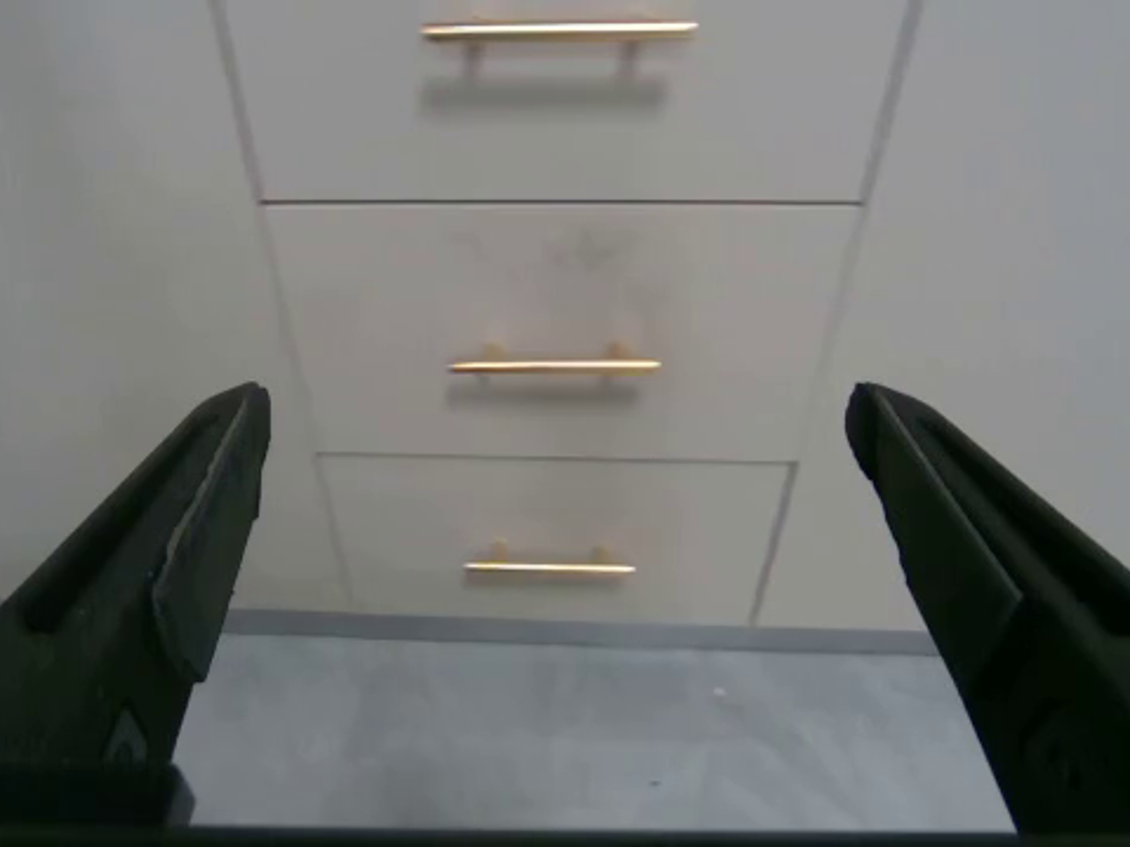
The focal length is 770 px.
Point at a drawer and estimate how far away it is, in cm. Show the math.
Location: (716, 116)
Edges: (248, 99), (881, 99)
Span in the image = 881 - 248 = 633 px
Actual span ≈ 38.8 cm
Depth = focal length × actual span / span in the image = 770 × 38.8 / 633 = 47.2 cm
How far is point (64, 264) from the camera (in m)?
0.572
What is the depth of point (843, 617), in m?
0.787
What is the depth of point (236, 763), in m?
0.725
